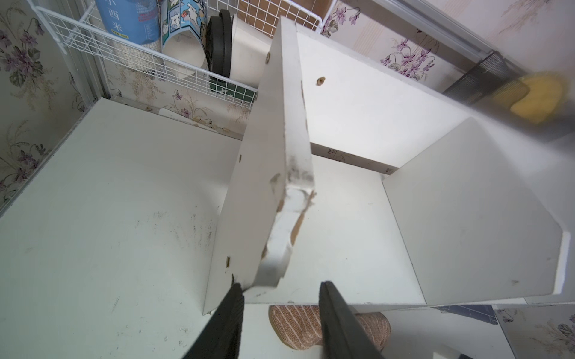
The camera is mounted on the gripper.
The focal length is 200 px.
<question>Quick one: in the hand's frame, is the tan-brown striped terry cloth at (296, 323) up or down from the tool line, and how far?
A: down 28.0 centimetres B: up 28.0 centimetres</question>
<answer>A</answer>
<question>How much approach distance remains between the fingertips and the tan-brown striped terry cloth at (296, 323)?
A: 34.9 centimetres B: 54.8 centimetres C: 14.1 centimetres D: 22.2 centimetres</question>
<answer>C</answer>
<question>L/R offset to the tan-brown striped terry cloth at (296, 323) from the tips?
A: left 2.1 centimetres B: right 2.1 centimetres</question>
<answer>B</answer>
